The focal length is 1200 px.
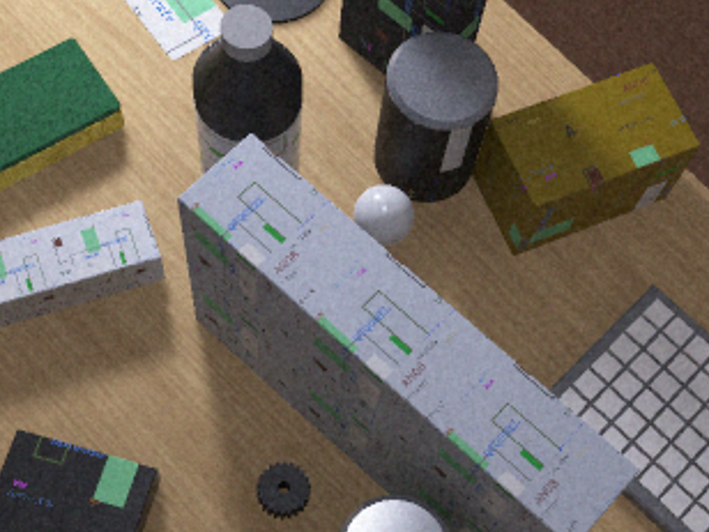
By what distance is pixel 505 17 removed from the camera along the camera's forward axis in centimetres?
94.8

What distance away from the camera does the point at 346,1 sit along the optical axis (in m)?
0.882

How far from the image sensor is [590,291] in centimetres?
85.7

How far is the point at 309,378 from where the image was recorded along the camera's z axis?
0.727m

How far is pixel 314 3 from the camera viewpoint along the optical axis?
93.5 centimetres

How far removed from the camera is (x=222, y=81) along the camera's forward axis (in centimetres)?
73.3

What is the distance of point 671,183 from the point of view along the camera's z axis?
0.865 m

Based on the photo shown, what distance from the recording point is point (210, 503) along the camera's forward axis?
0.777 m
